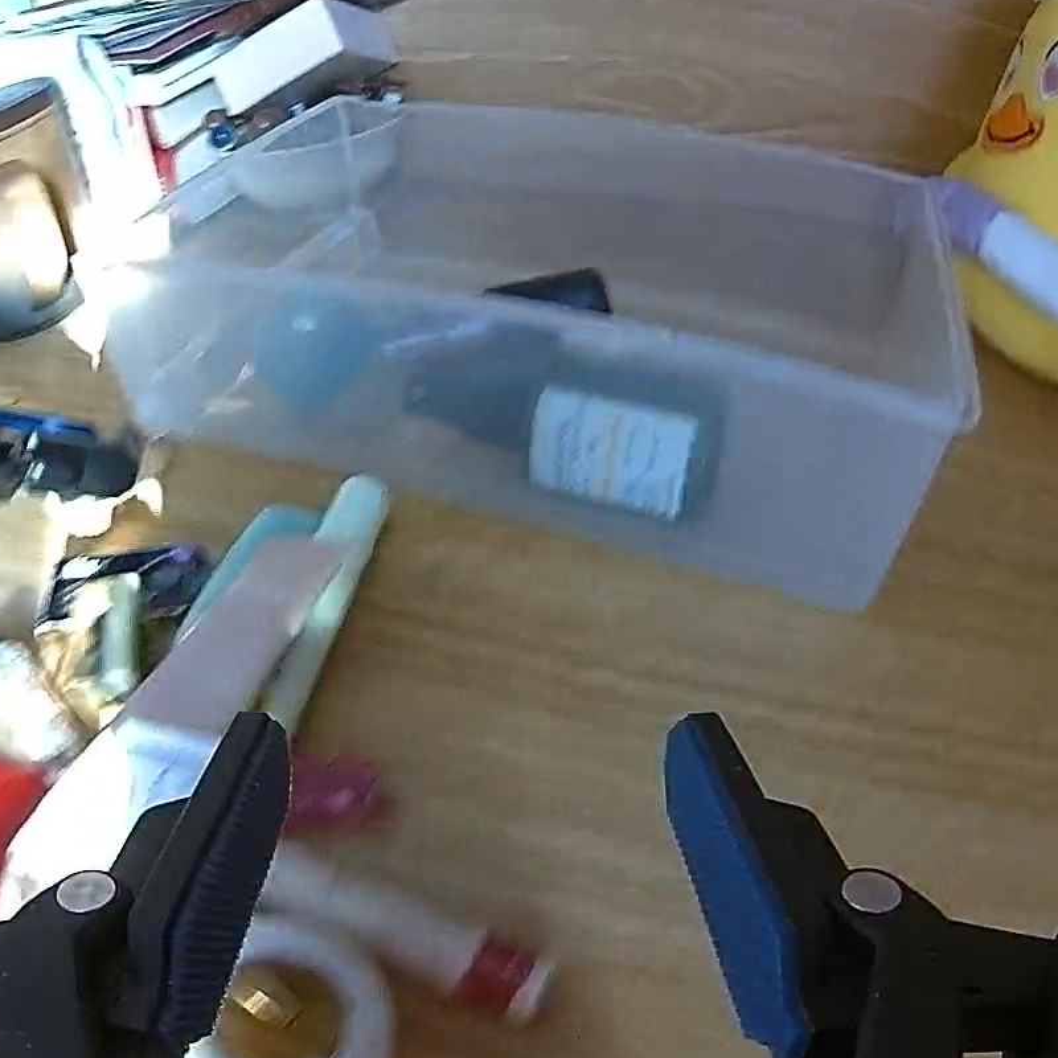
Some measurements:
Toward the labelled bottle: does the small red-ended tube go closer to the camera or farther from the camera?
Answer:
farther
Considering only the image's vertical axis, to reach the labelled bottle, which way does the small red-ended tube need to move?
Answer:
up
